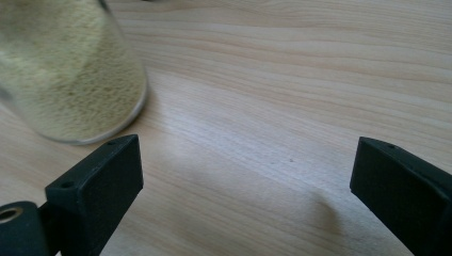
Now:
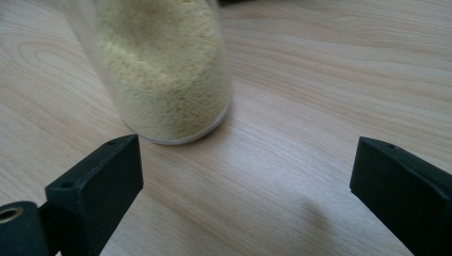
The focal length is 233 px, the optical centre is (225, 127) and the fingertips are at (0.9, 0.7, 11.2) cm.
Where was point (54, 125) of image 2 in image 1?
out of view
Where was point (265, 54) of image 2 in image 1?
[191, 44]
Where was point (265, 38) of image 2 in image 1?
[192, 28]
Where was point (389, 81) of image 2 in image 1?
[313, 59]
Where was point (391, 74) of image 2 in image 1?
[315, 52]
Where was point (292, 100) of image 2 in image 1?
[215, 87]
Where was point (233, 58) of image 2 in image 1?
[159, 50]
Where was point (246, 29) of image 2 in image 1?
[174, 20]
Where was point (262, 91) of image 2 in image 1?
[185, 81]
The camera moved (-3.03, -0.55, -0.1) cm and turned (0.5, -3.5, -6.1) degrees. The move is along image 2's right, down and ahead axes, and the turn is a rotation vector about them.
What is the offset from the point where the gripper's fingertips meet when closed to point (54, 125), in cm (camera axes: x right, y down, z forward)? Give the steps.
In image 1: out of view, so can't triangulate
Depth ≈ 11.9 cm
Right of the camera = (x - centre x) × depth / focal length = (54 - 225) × 11.9 / 233 = -8.7 cm
Down from the camera = (y - centre y) × depth / focal length = (125 - 127) × 11.9 / 233 = -0.1 cm
From the fingertips = (right, down, depth) - fingertips = (-8.7, -0.1, 11.9) - (0.9, 0.7, 11.2) = (-9.6, -0.8, 0.7) cm
Is that point where the fingertips would close? no
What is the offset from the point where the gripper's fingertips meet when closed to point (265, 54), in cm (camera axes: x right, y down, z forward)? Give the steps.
In image 1: (191, 44)
Lens distortion: small
With the camera's turn undone = (191, 44) rotated by (-0.5, 3.5, 6.1) degrees = (214, 44)
Disparity in x = 214 - 265 = -51 px
Pixels from centre = 214 - 225 = -11 px
Depth = (focal length × move right - pixels from centre × move ahead) / disparity = (233 × (-3.03) - (-11) × (-0.1)) / (-51) = (-705.99 - 1.1) / (-51) = -707.09 / (-51) = 13.9 cm
Right of the camera = (x - centre x) × depth / focal length = (265 - 225) × 13.9 / 233 = 2.4 cm
Down from the camera = (y - centre y) × depth / focal length = (54 - 127) × 13.9 / 233 = -4.4 cm
From the fingertips = (right, down, depth) - fingertips = (2.4, -4.4, 13.9) - (0.9, 0.7, 11.2) = (1.5, -5.1, 2.7) cm
Is that point where the fingertips would close? no
